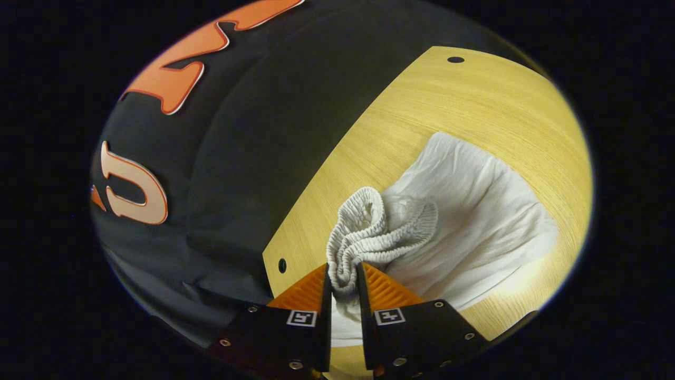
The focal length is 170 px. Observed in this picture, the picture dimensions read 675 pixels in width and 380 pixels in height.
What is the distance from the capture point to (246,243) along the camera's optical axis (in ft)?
1.70

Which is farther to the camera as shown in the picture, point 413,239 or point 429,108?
point 429,108

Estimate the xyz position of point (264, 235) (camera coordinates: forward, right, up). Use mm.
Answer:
(538, -261, -166)

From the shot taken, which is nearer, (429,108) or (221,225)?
(429,108)

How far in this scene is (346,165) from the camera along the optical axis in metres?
0.39

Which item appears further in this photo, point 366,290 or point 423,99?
point 423,99

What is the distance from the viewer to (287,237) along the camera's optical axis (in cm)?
46.0

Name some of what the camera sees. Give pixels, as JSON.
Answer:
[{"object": "bunched elastic waist", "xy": [369, 227]}]

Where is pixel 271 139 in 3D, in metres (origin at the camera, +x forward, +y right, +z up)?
(0.340, -0.151, 0.139)

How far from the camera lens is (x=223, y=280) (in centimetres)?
49.5

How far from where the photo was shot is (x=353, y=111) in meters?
0.40

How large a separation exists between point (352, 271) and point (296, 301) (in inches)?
2.15

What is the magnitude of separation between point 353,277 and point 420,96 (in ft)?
1.37

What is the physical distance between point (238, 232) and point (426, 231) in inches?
21.38

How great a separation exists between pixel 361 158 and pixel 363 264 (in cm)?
28.8

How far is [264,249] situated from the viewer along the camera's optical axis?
21.71 inches

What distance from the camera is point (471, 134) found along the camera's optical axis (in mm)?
201

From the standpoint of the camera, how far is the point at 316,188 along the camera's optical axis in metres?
0.44
